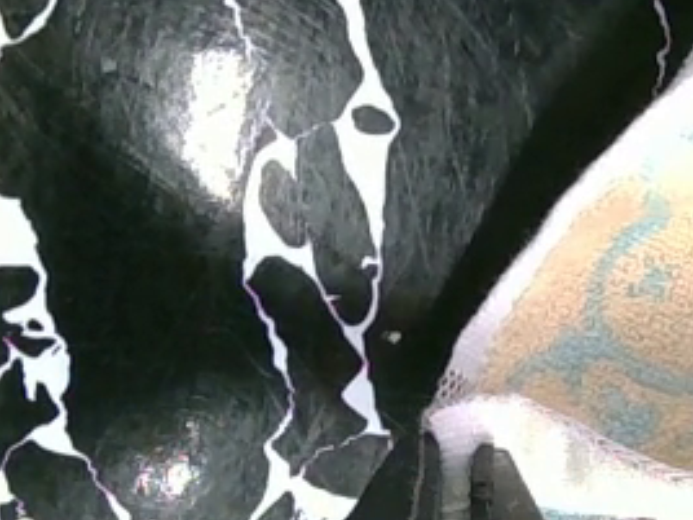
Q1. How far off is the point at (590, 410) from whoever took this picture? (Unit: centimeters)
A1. approx. 17.5 cm

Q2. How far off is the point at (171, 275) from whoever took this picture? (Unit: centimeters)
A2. approx. 16.2 cm

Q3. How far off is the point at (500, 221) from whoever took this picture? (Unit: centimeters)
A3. approx. 17.7 cm

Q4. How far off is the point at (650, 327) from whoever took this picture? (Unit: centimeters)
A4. approx. 17.6 cm

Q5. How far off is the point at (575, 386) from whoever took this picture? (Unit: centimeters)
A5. approx. 17.5 cm

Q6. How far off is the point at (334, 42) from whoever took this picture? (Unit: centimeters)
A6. approx. 16.1 cm

